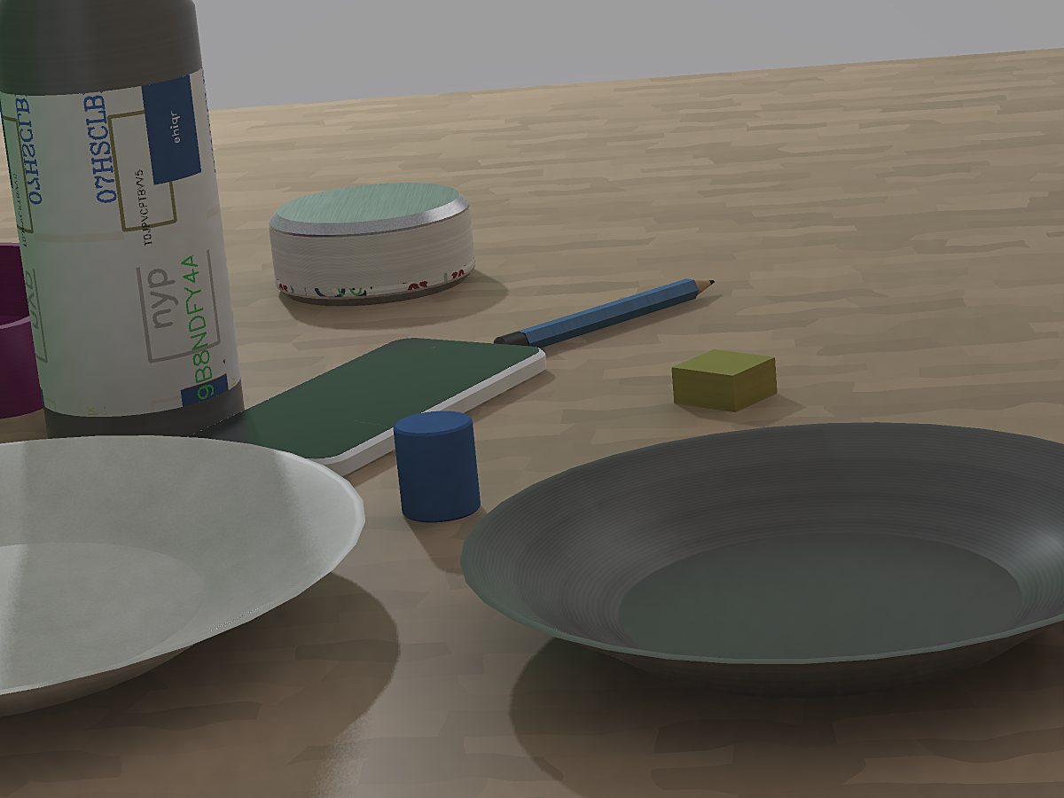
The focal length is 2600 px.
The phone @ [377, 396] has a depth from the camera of 0.900 meters.
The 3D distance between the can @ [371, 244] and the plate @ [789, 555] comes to 0.374 meters.
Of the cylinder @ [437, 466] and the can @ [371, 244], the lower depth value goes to the cylinder.
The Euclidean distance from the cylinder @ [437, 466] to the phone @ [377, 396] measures 0.121 meters.
